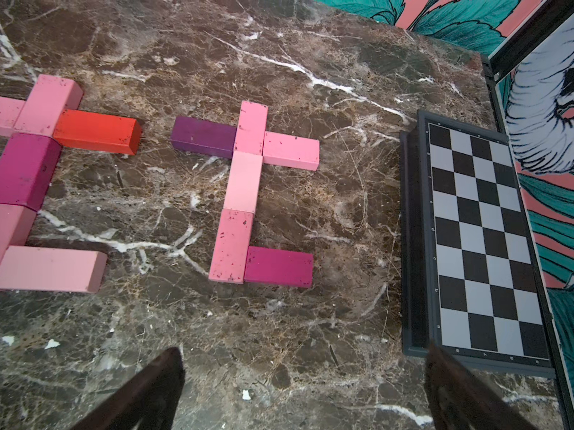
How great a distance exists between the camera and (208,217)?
0.779ft

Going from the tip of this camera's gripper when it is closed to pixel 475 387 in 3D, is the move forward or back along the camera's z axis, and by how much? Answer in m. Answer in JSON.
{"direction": "back", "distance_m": 0.027}

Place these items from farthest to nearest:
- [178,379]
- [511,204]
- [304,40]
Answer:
[304,40] → [511,204] → [178,379]

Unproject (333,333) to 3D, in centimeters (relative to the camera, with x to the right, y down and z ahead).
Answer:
(4.4, 10.3, 21.9)

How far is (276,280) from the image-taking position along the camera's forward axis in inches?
8.43

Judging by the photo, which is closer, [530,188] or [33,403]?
[33,403]

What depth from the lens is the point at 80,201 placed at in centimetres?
22.5

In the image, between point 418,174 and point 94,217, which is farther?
point 418,174

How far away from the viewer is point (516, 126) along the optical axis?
402 millimetres

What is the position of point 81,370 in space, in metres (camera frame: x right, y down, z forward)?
(-0.152, 0.108, 0.186)

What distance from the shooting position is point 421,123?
10.59 inches

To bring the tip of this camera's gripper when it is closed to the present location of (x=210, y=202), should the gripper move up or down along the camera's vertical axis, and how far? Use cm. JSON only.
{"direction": "up", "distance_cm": 6.4}

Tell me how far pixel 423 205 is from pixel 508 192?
0.119 m

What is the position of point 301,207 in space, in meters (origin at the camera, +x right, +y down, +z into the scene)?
(0.016, -0.007, 0.256)

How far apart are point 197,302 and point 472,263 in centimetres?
25.9

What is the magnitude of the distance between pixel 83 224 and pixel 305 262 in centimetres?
19.4

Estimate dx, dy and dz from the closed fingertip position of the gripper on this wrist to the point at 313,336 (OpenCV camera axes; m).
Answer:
(0.017, 0.051, 0.123)

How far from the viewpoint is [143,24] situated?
0.984 ft

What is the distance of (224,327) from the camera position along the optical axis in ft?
0.685

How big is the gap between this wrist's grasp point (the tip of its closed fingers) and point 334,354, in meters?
0.142

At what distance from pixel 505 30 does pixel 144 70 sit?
0.563m

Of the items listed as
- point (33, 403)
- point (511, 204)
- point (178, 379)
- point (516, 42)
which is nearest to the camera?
point (178, 379)

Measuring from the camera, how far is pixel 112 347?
0.194 metres

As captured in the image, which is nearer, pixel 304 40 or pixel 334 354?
pixel 334 354

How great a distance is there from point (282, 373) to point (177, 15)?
39.5cm

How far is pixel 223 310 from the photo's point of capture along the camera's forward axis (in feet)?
0.698

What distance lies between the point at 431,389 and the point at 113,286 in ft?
0.759
